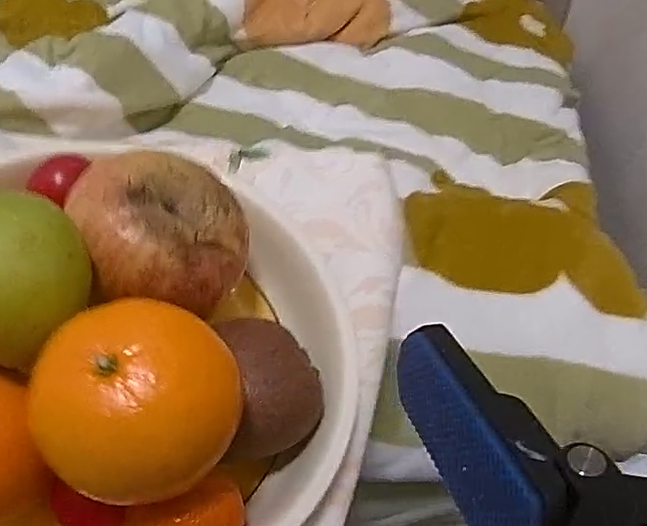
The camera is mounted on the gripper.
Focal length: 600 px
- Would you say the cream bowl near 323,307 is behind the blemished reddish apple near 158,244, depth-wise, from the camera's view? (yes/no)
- Yes.
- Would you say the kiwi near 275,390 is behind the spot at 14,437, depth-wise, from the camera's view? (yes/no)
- Yes.
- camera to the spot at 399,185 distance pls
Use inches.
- About 20.5 inches from the camera.
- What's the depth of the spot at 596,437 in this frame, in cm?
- The spot at 596,437 sits about 41.0 centimeters away.
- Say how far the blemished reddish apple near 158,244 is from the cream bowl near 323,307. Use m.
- I'd say 0.073 meters.
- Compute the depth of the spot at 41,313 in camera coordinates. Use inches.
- That's 6.2 inches.
